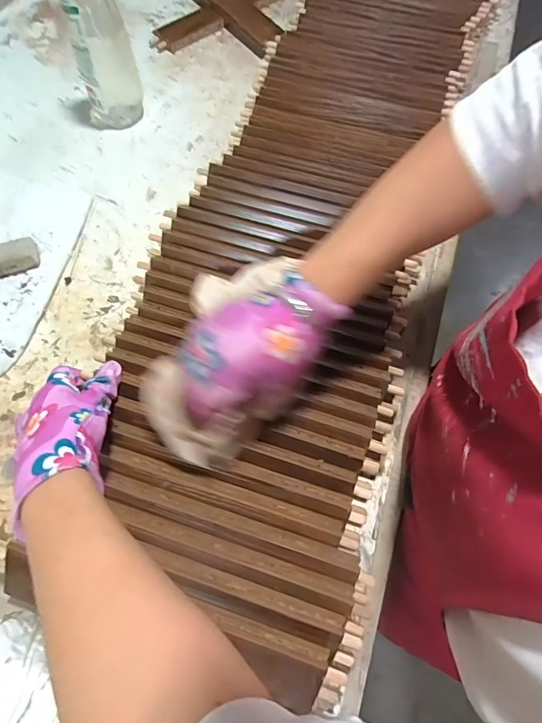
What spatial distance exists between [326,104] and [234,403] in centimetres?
47.2

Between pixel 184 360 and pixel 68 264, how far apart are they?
0.852ft

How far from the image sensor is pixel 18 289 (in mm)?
442

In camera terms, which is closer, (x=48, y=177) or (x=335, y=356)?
(x=335, y=356)

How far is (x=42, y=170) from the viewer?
0.531 m

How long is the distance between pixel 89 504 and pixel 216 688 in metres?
0.115

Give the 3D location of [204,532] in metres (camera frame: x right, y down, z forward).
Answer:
(-0.054, 0.138, 0.324)

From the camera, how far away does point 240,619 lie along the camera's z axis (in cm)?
30.3

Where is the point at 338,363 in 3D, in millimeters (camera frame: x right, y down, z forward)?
(64, 1, 379)

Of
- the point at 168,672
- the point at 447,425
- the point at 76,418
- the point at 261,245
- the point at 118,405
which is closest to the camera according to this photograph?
the point at 168,672

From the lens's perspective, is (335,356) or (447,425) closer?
(447,425)

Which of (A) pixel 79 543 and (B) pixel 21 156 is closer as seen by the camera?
(A) pixel 79 543

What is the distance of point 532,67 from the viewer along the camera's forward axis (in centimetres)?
24.7

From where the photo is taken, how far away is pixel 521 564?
0.539 ft

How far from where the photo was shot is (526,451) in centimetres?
17.5

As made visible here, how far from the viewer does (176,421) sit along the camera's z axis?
0.316 metres

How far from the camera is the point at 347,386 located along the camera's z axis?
1.220ft

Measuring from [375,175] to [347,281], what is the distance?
272 mm

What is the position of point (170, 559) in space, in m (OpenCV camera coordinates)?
(-0.079, 0.154, 0.313)

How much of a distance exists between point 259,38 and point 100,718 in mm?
825

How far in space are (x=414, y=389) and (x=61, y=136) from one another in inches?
23.64

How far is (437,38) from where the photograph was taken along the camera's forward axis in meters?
0.598

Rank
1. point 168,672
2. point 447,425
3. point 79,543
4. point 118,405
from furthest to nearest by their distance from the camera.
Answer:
point 118,405
point 447,425
point 79,543
point 168,672
